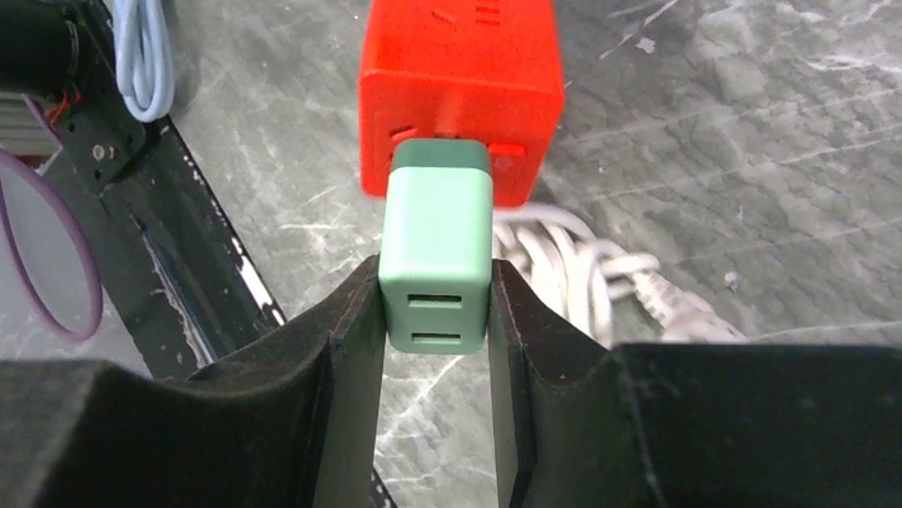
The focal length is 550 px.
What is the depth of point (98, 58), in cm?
36.7
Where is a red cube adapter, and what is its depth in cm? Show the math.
Location: (462, 80)
Edge pixels: (361, 74), (561, 90)
Span in the image = √((561 − 361)² + (90 − 74)²) = 201 px
True span ≈ 5.6 cm
Depth = focal length × true span ÷ span in the image = 550 × 5.6 ÷ 201 = 15.3 cm
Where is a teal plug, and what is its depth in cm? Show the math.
Location: (439, 191)
Edge pixels: (433, 352), (438, 139)
Span in the image = √((438 − 433)² + (352 − 139)²) = 213 px
True span ≈ 5.5 cm
Depth = focal length × true span ÷ span in the image = 550 × 5.5 ÷ 213 = 14.2 cm
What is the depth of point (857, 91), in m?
0.224
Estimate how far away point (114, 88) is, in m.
0.362
